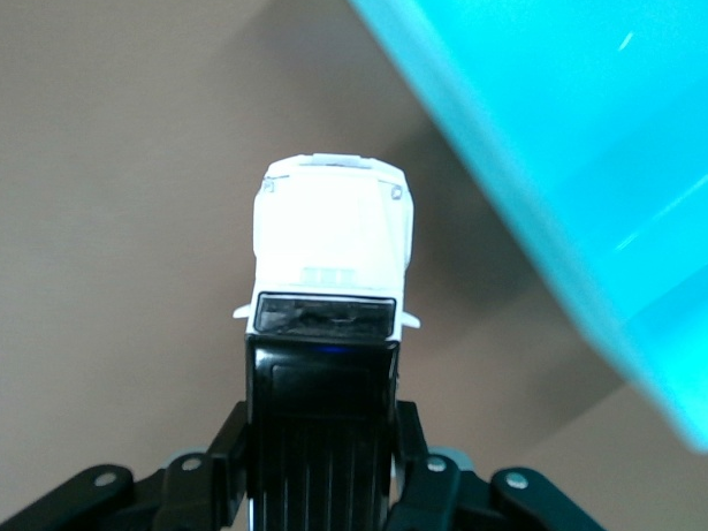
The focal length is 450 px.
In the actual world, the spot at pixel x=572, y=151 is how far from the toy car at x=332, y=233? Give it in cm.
20.2 centimeters

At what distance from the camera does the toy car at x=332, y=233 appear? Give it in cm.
13.0 centimeters

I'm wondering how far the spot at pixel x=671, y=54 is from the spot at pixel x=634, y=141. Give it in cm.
5.0 centimeters

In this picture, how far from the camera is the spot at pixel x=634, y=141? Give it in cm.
26.6 centimeters

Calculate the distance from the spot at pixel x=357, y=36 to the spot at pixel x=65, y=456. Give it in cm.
32.4 centimeters

